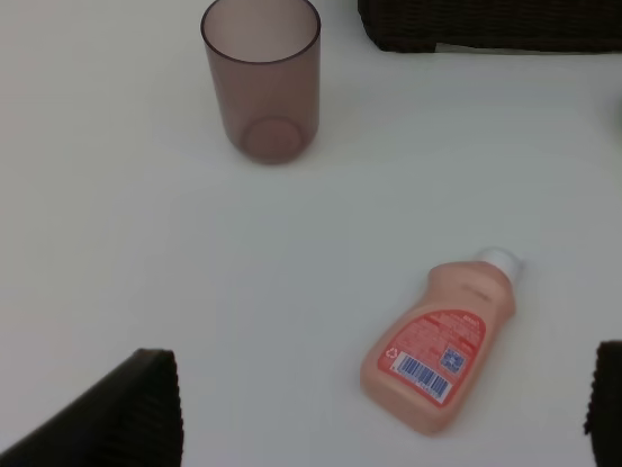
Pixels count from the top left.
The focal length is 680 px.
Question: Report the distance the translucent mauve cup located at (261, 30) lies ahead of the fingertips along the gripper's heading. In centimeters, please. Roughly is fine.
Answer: ~34 cm

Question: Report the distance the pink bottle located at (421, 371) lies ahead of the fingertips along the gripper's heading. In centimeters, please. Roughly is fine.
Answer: ~19 cm

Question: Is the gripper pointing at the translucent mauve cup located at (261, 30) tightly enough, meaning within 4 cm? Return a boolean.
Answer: false

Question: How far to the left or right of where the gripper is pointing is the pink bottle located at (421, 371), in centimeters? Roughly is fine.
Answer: right: 3 cm

